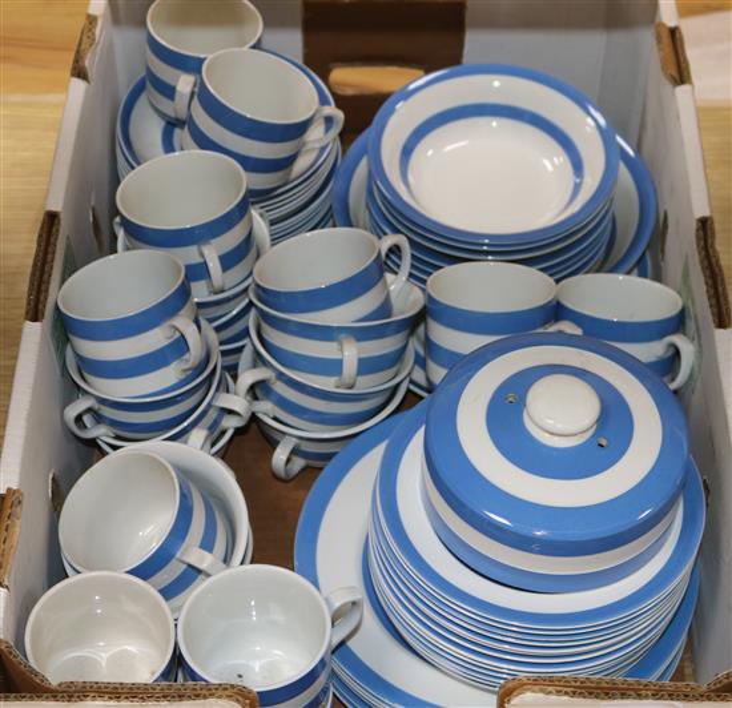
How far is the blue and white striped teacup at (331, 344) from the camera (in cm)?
95.5
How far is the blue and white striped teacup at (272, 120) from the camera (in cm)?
111.0
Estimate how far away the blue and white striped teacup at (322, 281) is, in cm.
99.5
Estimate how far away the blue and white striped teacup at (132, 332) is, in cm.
94.3
